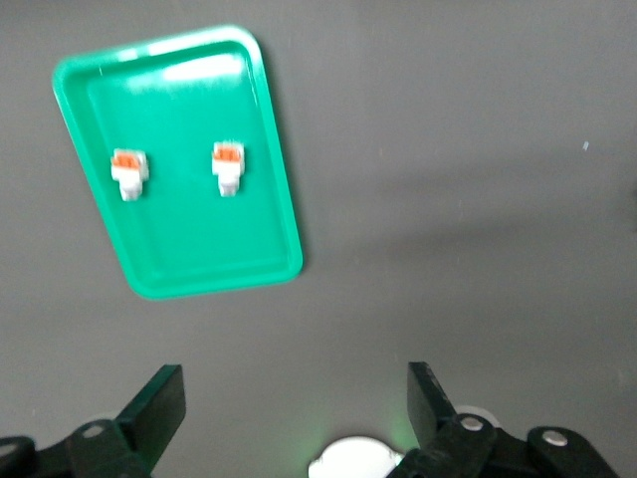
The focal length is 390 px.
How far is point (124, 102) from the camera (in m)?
0.500
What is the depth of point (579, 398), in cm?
64.2
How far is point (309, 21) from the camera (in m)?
0.459
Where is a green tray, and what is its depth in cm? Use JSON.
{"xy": [169, 97], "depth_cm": 49.6}
